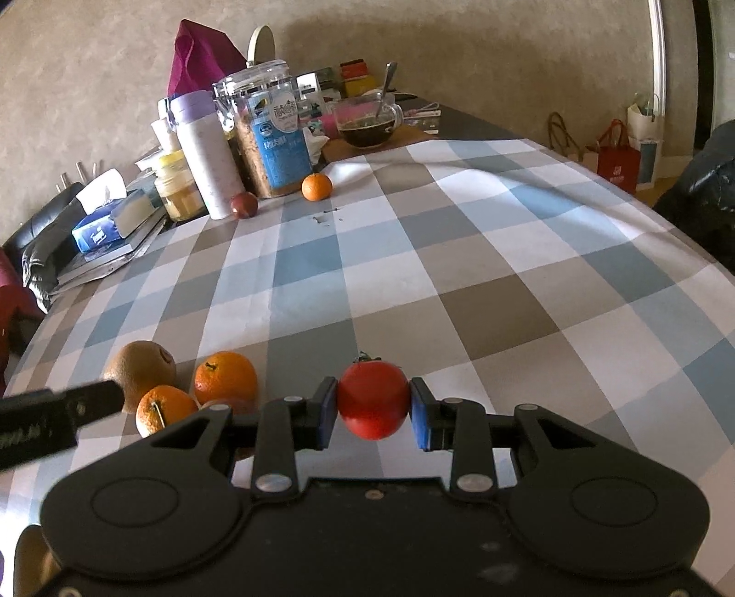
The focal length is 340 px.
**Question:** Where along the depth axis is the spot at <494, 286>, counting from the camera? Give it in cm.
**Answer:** Looks like 24.1 cm.

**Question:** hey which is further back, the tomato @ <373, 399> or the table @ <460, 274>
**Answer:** It would be the table.

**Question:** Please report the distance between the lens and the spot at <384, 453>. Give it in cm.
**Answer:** 16.4 cm.

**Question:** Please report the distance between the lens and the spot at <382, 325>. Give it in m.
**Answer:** I'd estimate 0.234 m.

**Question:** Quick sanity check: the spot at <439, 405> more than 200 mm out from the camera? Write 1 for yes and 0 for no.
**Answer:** 0

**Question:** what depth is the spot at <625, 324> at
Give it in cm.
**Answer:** Close to 18.7 cm.

